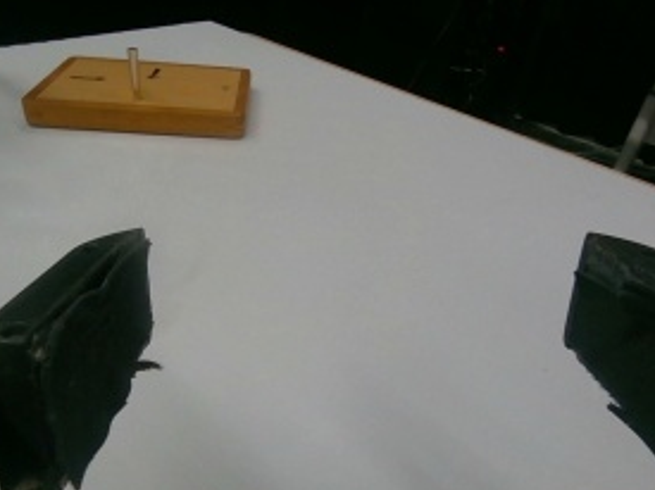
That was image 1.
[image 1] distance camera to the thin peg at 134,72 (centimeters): 42
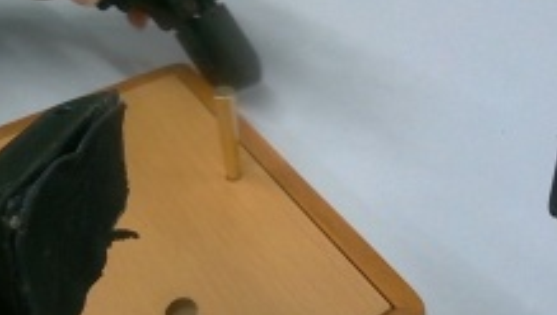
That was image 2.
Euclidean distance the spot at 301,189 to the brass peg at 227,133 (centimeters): 4
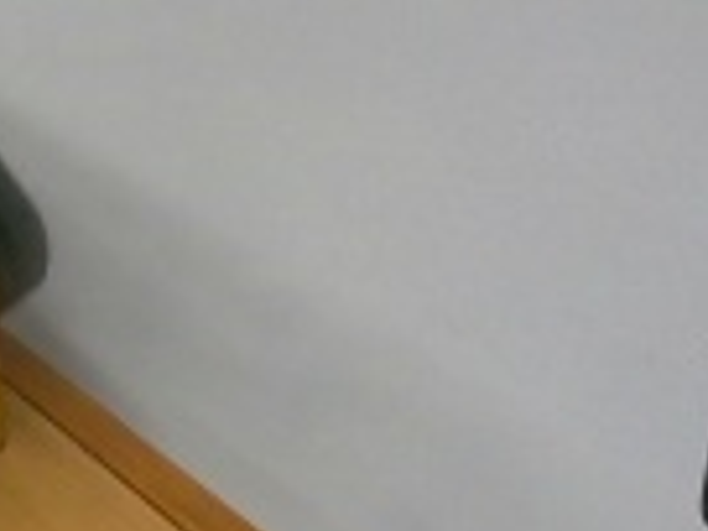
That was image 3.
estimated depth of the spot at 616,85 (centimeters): 37
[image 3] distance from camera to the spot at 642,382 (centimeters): 26
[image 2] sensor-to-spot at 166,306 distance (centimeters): 19
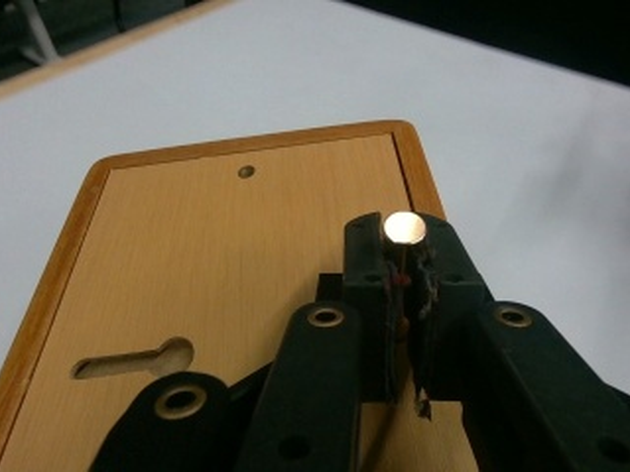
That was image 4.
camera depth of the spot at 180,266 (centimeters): 15
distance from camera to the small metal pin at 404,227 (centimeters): 8
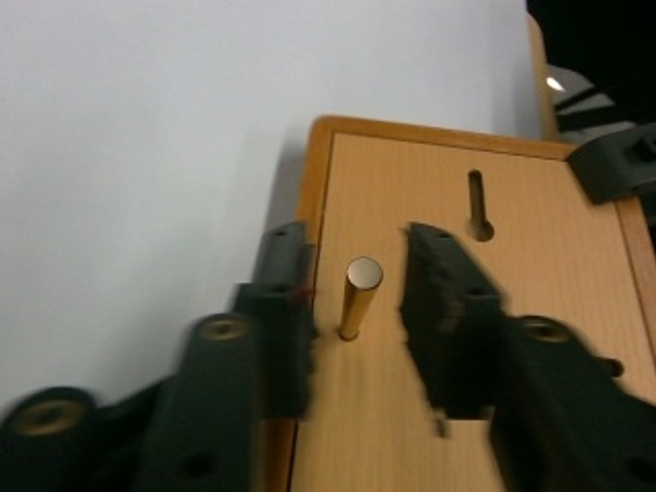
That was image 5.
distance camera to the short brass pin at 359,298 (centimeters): 9
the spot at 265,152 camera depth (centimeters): 18
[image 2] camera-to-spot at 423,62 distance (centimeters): 30
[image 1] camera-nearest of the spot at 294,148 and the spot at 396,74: spot at 294,148
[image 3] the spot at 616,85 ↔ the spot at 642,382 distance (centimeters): 14
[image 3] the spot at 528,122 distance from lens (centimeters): 35
